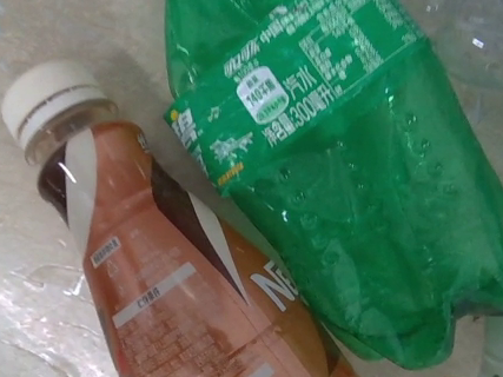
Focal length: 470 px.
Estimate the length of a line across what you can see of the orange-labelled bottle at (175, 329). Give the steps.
Physical span ≈ 5.0 cm
Edge pixels: (118, 370), (270, 262)
Span in the image = sqrt((270 - 118)^2 + (370 - 262)^2) = 186 px
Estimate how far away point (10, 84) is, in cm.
16.9
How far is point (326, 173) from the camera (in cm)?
12.5
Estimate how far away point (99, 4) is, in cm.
16.3
